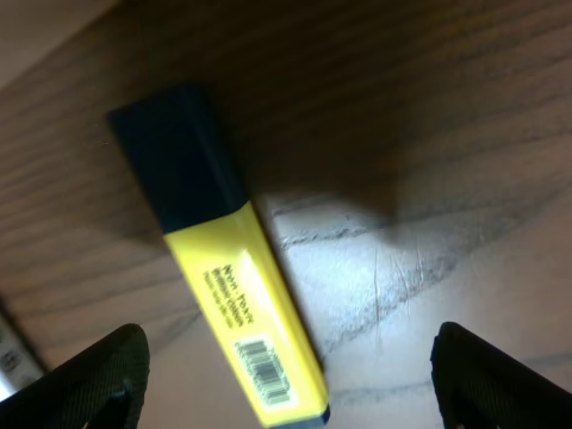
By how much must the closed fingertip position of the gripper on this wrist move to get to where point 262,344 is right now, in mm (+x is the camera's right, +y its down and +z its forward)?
(-7, 4, 18)

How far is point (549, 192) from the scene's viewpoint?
0.358 feet

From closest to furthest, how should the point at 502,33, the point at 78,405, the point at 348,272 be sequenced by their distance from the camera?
the point at 78,405 → the point at 502,33 → the point at 348,272

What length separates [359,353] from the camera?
132 millimetres

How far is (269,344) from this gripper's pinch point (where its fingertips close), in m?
0.019

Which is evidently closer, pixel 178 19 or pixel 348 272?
pixel 178 19

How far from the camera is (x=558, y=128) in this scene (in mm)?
103

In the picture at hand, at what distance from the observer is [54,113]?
10.7 centimetres

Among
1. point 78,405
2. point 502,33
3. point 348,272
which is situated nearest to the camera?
point 78,405

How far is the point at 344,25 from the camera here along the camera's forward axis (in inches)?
3.78

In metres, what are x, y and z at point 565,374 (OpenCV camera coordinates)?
(0.097, 0.055, 0.132)

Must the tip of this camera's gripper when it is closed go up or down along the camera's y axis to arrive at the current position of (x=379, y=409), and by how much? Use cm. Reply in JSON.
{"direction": "down", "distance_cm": 3.7}

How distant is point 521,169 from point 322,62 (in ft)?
0.207

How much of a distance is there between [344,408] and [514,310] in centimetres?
6.8

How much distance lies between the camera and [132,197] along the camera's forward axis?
0.115 metres

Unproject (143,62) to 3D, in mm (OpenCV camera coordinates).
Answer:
(-37, -40, 101)

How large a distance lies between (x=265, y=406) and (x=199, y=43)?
10.9 cm

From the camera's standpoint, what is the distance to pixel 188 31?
0.098 meters

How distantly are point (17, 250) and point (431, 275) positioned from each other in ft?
0.433

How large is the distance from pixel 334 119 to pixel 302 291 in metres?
0.055

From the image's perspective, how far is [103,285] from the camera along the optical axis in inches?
4.98

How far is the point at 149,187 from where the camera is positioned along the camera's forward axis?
0.316 ft

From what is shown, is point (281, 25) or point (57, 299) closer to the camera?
point (281, 25)

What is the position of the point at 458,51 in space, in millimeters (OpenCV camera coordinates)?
(44, -41, 97)

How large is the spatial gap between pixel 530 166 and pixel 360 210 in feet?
0.159

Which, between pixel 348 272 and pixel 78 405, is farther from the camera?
pixel 348 272

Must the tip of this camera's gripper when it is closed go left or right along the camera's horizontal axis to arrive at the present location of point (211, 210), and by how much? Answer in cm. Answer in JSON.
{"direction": "left", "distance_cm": 1.9}
